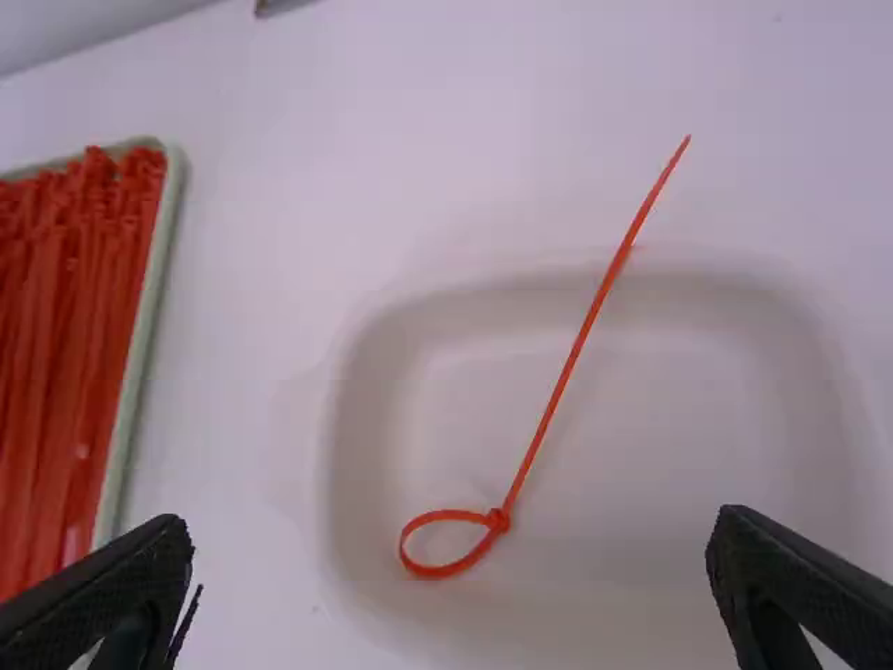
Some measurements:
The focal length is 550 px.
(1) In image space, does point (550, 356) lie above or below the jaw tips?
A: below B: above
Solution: B: above
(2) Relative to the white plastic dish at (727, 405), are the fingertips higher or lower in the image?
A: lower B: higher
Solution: A: lower
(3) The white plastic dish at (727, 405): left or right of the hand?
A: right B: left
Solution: A: right
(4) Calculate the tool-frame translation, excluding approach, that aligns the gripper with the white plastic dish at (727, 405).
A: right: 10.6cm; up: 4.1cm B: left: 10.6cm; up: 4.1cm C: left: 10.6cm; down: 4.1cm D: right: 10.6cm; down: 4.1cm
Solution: D: right: 10.6cm; down: 4.1cm
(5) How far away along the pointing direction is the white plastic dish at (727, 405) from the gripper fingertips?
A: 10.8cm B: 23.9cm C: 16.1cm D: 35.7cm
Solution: A: 10.8cm
